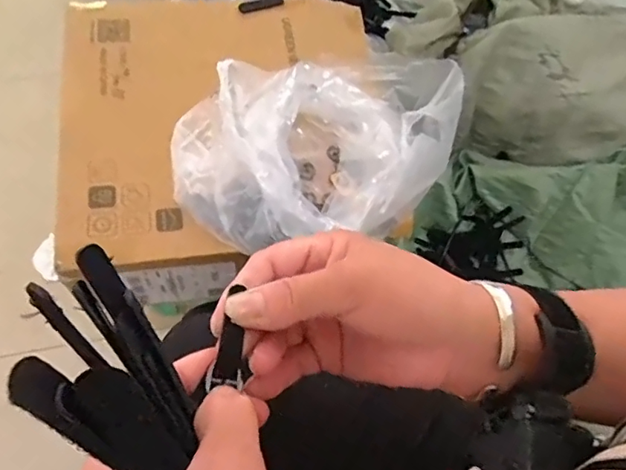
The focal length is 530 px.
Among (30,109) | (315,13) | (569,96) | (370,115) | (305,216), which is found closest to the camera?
(305,216)

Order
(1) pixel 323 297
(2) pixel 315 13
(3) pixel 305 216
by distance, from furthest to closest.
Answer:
(2) pixel 315 13, (3) pixel 305 216, (1) pixel 323 297

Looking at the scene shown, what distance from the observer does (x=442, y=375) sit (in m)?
0.253

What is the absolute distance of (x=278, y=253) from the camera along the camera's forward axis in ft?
0.880

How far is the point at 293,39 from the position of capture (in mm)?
679

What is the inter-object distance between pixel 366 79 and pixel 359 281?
16.62 inches

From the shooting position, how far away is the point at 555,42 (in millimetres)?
816

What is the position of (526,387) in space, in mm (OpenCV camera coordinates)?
(105, 74, 258)

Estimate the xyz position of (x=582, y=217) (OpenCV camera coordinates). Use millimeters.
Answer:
(389, -25, 762)

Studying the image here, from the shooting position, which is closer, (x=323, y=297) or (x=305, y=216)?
(x=323, y=297)

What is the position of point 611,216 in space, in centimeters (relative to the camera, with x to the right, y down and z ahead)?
(42.7, -2.7, 75.4)

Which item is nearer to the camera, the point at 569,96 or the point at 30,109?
the point at 569,96

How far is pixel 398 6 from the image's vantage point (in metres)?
1.074

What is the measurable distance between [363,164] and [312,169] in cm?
6.8

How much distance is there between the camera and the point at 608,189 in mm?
750

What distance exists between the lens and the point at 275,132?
1.591 feet

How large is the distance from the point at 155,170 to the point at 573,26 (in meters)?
0.683

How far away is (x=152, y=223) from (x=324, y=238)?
1.076 ft

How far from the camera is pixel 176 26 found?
647 millimetres

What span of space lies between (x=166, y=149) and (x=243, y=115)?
0.100m

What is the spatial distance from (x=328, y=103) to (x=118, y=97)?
0.798ft

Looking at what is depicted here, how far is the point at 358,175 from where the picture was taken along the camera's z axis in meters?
0.580

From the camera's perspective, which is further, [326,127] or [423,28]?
[423,28]
